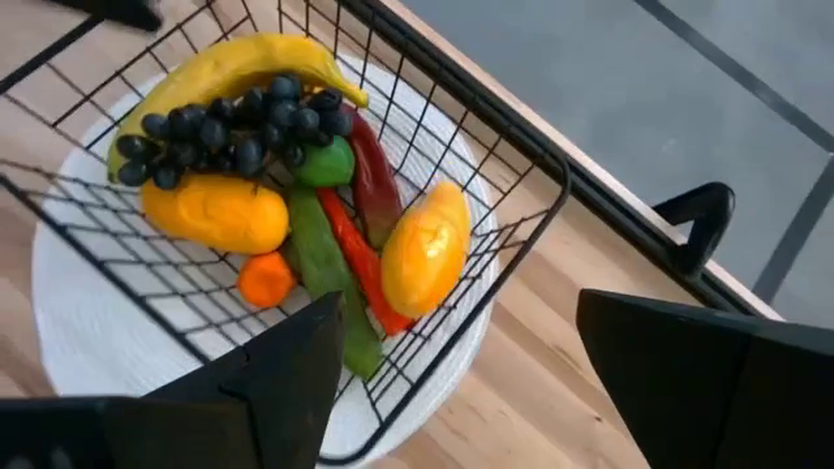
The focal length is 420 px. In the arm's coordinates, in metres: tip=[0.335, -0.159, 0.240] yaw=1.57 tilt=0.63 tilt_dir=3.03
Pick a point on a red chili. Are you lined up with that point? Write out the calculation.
Red chili: pixel (366, 248)
Spot straight below the gripper: (413, 335)
Gap right in the image ≈ -0.040 m
Gap up in the image ≈ 0.065 m
Image right, in the arm's axes = (cos(yaw), sin(yaw)) = (cos(1.57), sin(1.57)) = (0.001, 1.000)
Image up, in the arm's axes = (-sin(yaw), cos(yaw)) = (-1.000, 0.001)
Move = gap right × image right + gap up × image up = -0.040 × (0.001, 1.000) + 0.065 × (-1.000, 0.001) = (-0.065, -0.040) m
Target = tip + move = (0.335, -0.159) + (-0.065, -0.040) = (0.270, -0.199) m
Distance to move = √((-0.065)² + (-0.040)²) = 0.076 m
Lined up (within 0.02 m)? 0.076 ≥ 0.02, so no
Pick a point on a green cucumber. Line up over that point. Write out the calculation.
Green cucumber: pixel (319, 266)
Spot straight below the gripper: (413, 335)
Gap right in the image ≈ -0.073 m
Gap up in the image ≈ 0.048 m
Image right, in the arm's axes = (cos(yaw), sin(yaw)) = (cos(1.57), sin(1.57)) = (0.001, 1.000)
Image up, in the arm's axes = (-sin(yaw), cos(yaw)) = (-1.000, 0.001)
Move = gap right × image right + gap up × image up = -0.073 × (0.001, 1.000) + 0.048 × (-1.000, 0.001) = (-0.048, -0.073) m
Target = tip + move = (0.335, -0.159) + (-0.048, -0.073) = (0.287, -0.232) m
Distance to move = √((-0.048)² + (-0.073)²) = 0.087 m
Lined up to begin with (within 0.02 m)? 0.087 ≥ 0.02, so no
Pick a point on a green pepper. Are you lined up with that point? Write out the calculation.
Green pepper: pixel (327, 162)
Spot straight below the gripper: (413, 335)
Gap right in the image ≈ -0.070 m
Gap up in the image ≈ 0.123 m
Image right, in the arm's axes = (cos(yaw), sin(yaw)) = (cos(1.57), sin(1.57)) = (0.001, 1.000)
Image up, in the arm's axes = (-sin(yaw), cos(yaw)) = (-1.000, 0.001)
Move = gap right × image right + gap up × image up = -0.070 × (0.001, 1.000) + 0.123 × (-1.000, 0.001) = (-0.123, -0.070) m
Target = tip + move = (0.335, -0.159) + (-0.123, -0.070) = (0.212, -0.229) m
Distance to move = √((-0.123)² + (-0.070)²) = 0.142 m
Lined up (within 0.02 m)? 0.142 ≥ 0.02, so no
